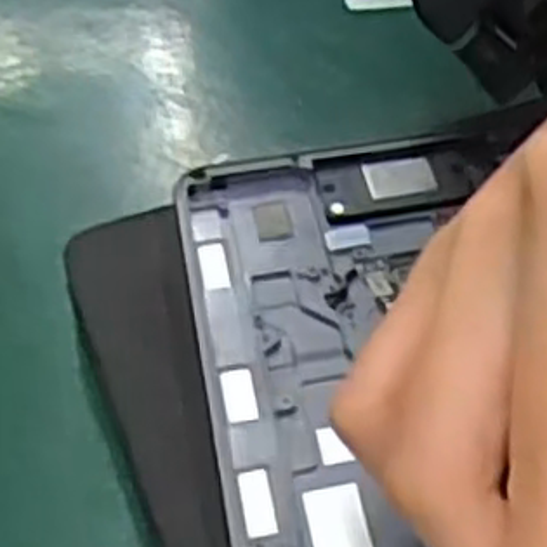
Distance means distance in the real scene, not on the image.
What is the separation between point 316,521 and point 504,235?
0.236 ft

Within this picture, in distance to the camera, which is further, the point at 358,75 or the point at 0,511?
the point at 358,75

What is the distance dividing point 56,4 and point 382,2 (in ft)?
0.341

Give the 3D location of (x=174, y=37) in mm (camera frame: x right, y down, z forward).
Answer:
(-31, -73, 347)

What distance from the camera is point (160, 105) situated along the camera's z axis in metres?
0.329

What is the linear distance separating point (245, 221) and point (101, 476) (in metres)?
0.065

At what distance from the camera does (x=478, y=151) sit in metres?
0.272

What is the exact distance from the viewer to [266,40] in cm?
35.1

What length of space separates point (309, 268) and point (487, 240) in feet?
0.269

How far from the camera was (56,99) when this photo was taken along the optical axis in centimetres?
32.9

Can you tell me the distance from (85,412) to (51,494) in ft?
0.069

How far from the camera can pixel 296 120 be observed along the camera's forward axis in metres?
0.326

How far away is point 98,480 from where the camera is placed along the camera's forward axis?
9.74 inches

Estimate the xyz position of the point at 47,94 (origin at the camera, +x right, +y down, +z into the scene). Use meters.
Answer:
(-0.065, -0.052, 0.328)

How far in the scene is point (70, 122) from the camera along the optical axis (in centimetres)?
32.6

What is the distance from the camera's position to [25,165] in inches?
12.50

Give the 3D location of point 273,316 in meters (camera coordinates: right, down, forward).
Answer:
(0.000, 0.009, 0.244)

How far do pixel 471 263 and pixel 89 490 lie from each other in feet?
0.358

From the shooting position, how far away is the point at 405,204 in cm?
26.3
